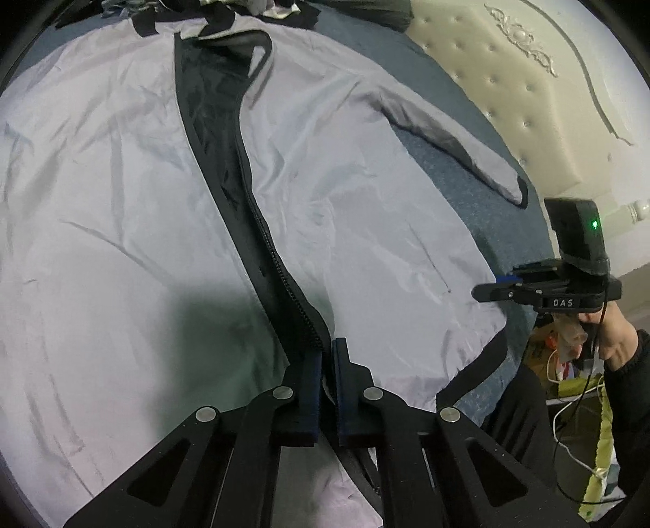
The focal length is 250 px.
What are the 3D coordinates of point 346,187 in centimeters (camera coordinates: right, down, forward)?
(1.9, -7.6, 20.8)

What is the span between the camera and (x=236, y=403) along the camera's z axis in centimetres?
11.8

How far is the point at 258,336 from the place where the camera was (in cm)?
13.6

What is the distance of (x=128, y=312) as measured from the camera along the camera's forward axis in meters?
0.103

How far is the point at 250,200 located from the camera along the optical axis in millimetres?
155

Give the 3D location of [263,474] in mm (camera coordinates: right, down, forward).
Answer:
(-15, 49, 46)

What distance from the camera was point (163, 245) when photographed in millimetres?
122

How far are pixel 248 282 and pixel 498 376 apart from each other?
0.315 meters

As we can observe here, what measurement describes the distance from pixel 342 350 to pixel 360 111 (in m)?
0.284

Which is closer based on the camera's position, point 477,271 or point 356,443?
point 356,443

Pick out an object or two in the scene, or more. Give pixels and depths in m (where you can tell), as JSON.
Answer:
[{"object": "zip", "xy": [284, 284], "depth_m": 0.143}, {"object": "cream tufted headboard", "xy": [528, 81]}, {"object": "pale grey jacket", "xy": [386, 203], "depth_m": 0.224}, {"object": "blue bedspread", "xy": [447, 182], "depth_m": 0.317}]

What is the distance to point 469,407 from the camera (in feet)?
0.689

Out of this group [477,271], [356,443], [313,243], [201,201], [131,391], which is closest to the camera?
[356,443]

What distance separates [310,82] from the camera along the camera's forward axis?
8.91 inches

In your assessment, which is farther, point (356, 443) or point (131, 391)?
point (131, 391)

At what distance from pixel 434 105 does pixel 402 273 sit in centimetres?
46.7

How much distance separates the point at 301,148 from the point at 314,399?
193mm

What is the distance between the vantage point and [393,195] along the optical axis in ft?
0.765
